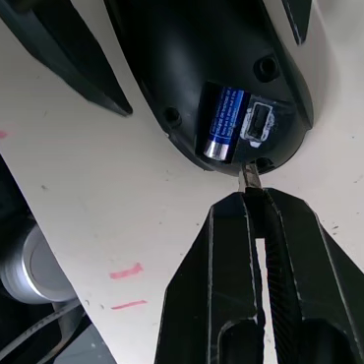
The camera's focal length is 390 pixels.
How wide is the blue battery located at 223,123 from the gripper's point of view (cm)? 1.1 cm.
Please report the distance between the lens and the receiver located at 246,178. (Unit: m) 0.134 m.
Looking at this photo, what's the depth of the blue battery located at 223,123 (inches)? 5.8 in.
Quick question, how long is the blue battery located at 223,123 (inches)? 1.1 in.
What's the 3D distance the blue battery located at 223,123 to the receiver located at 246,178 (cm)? 2.6 cm.
